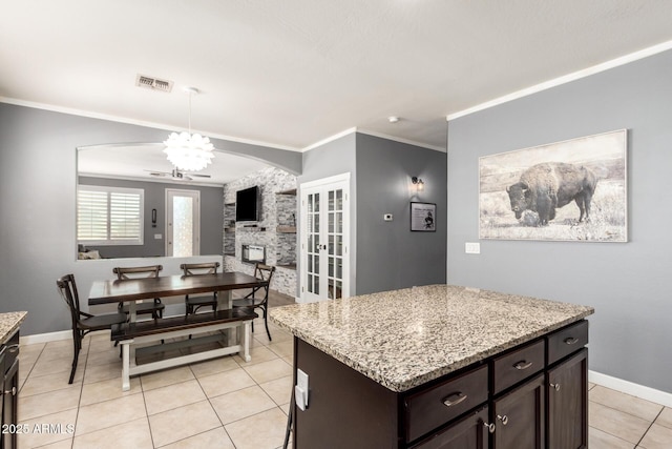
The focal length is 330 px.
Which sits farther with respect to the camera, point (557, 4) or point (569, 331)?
point (557, 4)

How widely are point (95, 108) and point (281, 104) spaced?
7.17ft

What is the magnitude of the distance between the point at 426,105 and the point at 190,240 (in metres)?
8.13

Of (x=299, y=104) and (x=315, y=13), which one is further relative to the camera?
(x=299, y=104)

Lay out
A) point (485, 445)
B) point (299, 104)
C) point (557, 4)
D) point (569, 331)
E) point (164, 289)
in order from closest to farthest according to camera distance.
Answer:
point (485, 445) < point (569, 331) < point (557, 4) < point (164, 289) < point (299, 104)

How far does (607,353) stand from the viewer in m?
2.77

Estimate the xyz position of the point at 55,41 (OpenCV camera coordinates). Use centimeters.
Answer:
(-208, -135, 248)

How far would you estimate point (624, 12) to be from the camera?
2.13m

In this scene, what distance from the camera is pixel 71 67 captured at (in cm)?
289

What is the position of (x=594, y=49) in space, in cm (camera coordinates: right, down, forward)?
(200, -135, 258)

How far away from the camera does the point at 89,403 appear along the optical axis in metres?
2.47

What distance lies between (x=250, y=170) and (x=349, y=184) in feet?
13.2

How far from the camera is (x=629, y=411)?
239cm

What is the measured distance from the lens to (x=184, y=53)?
2.65 meters

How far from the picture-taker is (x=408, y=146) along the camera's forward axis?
523 centimetres

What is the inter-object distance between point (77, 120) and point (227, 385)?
353 centimetres

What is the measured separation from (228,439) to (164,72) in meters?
2.95

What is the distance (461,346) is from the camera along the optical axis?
1.21m

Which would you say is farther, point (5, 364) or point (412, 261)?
point (412, 261)

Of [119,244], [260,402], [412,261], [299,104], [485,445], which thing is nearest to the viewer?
[485,445]

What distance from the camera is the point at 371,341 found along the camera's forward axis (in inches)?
49.3

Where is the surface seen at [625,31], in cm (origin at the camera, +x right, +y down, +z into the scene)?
(202, -135, 234)

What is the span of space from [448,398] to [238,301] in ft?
11.0
